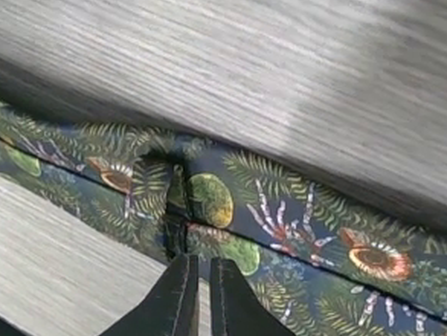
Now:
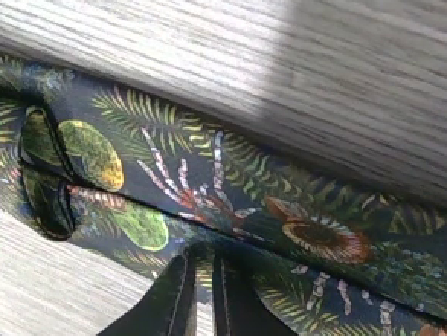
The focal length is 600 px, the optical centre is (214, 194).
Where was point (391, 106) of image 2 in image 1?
[427, 161]
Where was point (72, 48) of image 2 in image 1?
[210, 107]
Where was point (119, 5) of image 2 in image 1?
[253, 83]
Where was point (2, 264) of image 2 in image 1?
[85, 277]
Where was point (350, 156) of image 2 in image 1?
[396, 194]
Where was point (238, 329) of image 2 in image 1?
on the gripper
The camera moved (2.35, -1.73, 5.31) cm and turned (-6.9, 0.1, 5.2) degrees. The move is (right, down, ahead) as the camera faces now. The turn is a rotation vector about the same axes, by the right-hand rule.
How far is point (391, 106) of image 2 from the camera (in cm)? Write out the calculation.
Same point in image 1: (427, 161)
Lens distortion: small
With the camera's turn undone = (427, 161) rotated by (6.9, -0.1, -5.2) degrees = (422, 68)
Shift in y = 68 - 106 = -38 px
Pixels from centre = 68 - 194 = -126 px
Depth = (focal length * move down - pixels from centre * move ahead) / shift = (600 * (-1.73) - (-126) * 5.31) / (-38) = (-1038 - (-669.06)) / (-38) = -368.94 / (-38) = 9.7 cm
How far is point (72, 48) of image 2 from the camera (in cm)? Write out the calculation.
Same point in image 1: (210, 107)
Lens distortion: small
With the camera's turn undone = (210, 107) rotated by (6.9, -0.1, -5.2) degrees = (197, 32)
Shift in x = 197 - 72 = 125 px
Pixels from centre = 197 - 214 = -17 px
Depth = (focal length * move right - pixels from centre * move ahead) / shift = (600 * 2.35 - (-17) * 5.31) / 125 = (1410 - (-90.27)) / 125 = 1500.27 / 125 = 12.0 cm
